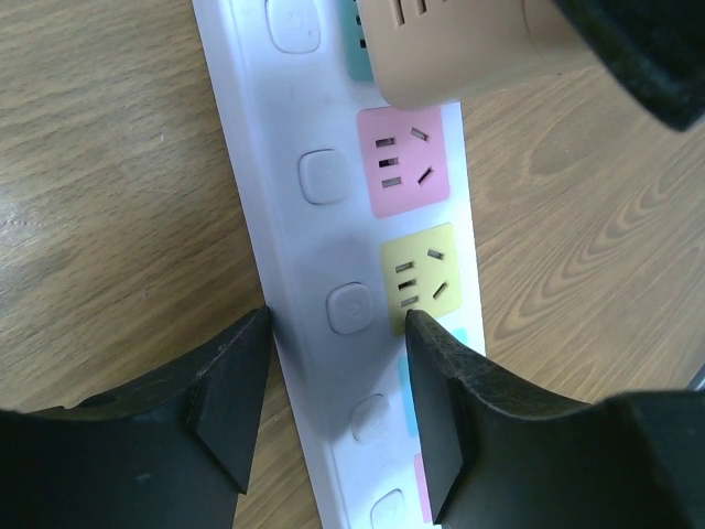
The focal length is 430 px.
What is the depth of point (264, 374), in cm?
13.7
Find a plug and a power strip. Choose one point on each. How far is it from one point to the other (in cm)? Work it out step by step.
Plug: at (463, 50), depth: about 8.5 cm
Power strip: at (321, 254), depth: about 12.9 cm
Difference in the image plane: about 5.0 cm
Depth difference = 12.9 - 8.5 = 4.4 cm
Straight-line distance = sqrt(difference in the image plane^2 + depth difference^2) = sqrt(5.0^2 + 4.4^2) = 6.7 cm
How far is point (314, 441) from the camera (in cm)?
14.6
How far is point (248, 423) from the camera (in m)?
0.118
